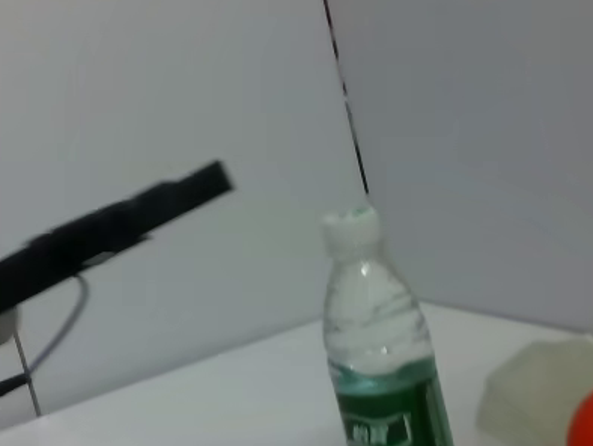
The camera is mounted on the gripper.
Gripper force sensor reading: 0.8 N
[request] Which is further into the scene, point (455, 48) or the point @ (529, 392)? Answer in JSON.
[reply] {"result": "point (455, 48)"}
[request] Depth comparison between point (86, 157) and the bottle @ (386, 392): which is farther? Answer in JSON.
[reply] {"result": "point (86, 157)"}
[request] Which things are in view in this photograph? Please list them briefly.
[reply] A bottle, a black bar-shaped object, a cable, a pale object, a partly visible red object, a white surface and pale panels.
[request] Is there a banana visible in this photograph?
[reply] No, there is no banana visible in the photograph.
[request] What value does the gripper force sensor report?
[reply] 0.8 N
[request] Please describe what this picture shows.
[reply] The picture shows a clear plastic bottle with a green label standing on a white surface before pale panels, with a blurred black bar-shaped object at the left and a pale object and part of a red object at the right.
